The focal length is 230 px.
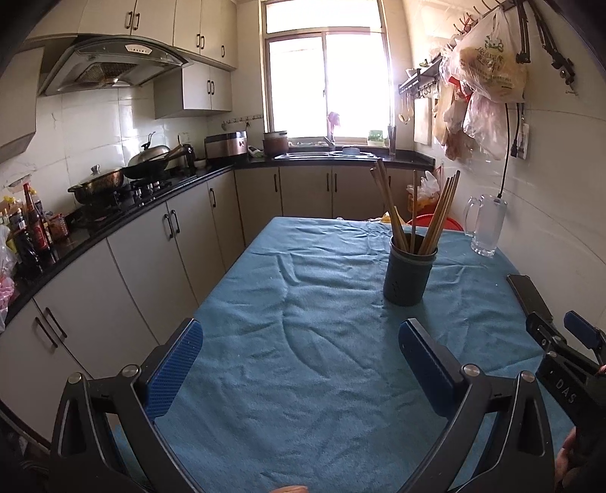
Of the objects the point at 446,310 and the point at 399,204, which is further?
the point at 399,204

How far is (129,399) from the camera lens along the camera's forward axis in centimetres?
4.8

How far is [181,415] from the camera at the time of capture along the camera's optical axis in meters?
0.200

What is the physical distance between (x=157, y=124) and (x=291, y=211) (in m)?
1.297

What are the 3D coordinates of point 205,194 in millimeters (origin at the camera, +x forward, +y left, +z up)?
(1314, 588, 357)

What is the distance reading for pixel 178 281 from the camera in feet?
3.718

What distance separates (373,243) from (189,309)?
3.723 ft

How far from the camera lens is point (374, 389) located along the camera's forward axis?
0.240 meters

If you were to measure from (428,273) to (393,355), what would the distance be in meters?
0.145

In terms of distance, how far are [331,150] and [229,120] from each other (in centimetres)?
105.2

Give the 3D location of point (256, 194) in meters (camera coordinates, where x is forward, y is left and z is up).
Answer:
(1.695, 0.337, 0.438)

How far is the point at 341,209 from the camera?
1.625m

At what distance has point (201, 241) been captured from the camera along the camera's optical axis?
1.328 metres

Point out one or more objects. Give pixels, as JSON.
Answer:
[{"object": "phone", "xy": [528, 299]}]

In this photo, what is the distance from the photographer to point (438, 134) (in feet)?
3.163

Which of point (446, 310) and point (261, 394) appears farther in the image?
point (446, 310)

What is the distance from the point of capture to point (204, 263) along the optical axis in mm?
1381

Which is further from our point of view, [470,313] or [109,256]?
[109,256]
